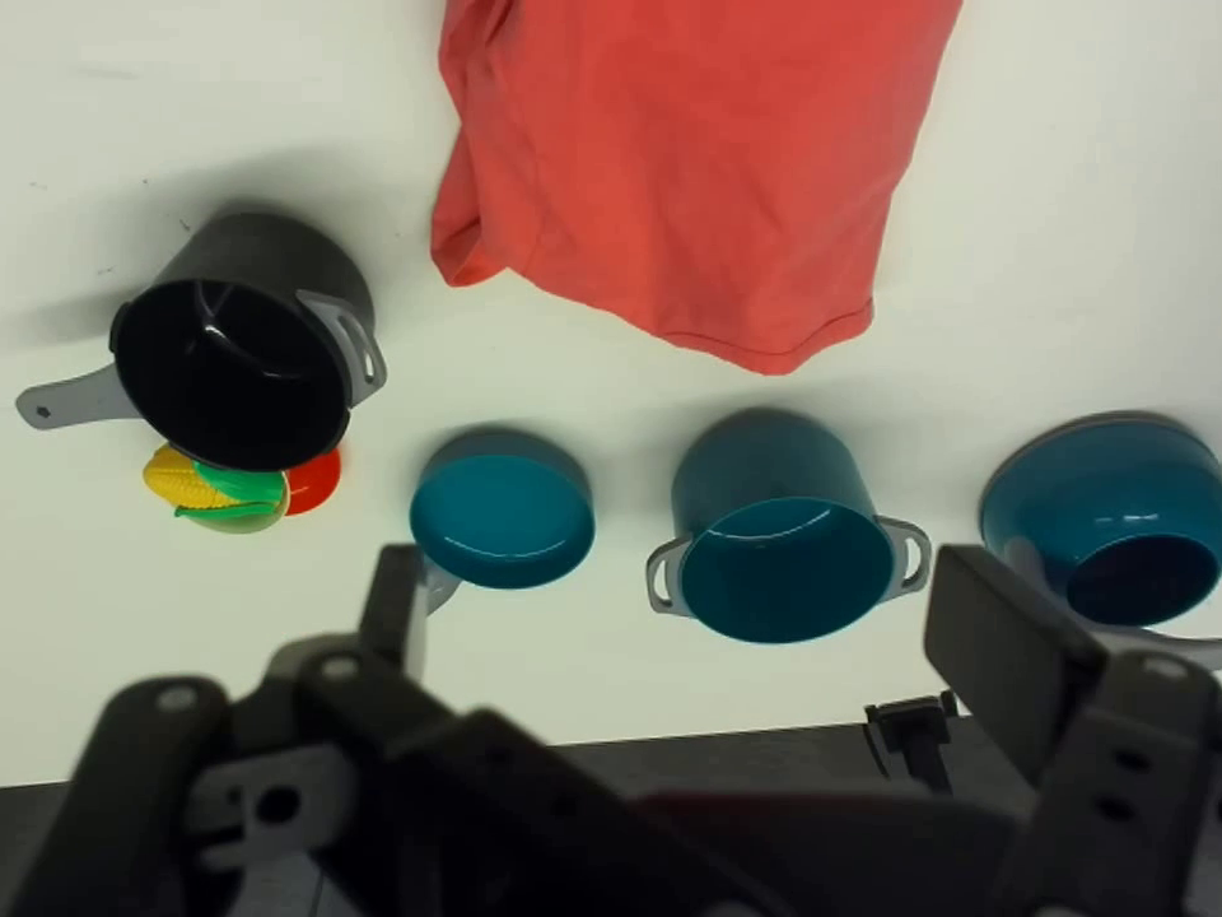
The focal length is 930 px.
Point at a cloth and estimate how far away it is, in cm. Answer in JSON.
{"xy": [702, 164], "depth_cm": 43.0}
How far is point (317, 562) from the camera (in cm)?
65.1
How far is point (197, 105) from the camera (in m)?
0.45
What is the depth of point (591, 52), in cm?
40.5
